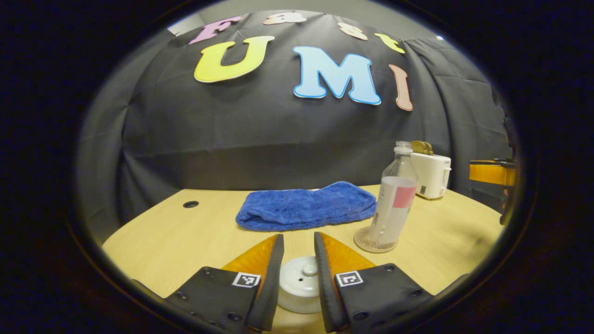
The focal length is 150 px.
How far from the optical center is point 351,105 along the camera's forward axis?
503 mm

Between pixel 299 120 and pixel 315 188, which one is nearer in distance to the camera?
pixel 299 120

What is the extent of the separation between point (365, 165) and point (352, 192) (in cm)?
21.6

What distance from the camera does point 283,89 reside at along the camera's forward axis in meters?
0.462

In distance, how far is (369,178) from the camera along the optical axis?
1.880 feet

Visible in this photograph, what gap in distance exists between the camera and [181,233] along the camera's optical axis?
0.235 m

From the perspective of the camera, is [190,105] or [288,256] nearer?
[288,256]

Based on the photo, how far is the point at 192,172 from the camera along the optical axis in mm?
482

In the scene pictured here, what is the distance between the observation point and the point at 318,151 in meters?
0.529

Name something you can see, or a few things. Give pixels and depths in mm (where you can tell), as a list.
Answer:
- teapot lid [300,278]: 79 mm
- coaster [371,241]: 223 mm
- blue towel [306,211]: 339 mm
- water bottle [393,199]

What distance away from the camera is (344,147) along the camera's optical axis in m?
0.538

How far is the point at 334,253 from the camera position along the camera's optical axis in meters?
0.093

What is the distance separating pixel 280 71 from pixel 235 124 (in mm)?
287

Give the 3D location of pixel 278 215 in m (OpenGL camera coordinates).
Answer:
(-0.043, -0.117, -0.321)

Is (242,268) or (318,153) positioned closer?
(242,268)

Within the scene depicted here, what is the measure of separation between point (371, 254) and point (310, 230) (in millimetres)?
147

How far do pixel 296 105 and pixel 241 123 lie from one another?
0.681ft

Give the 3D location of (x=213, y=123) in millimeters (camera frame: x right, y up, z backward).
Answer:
(-303, 193, -450)
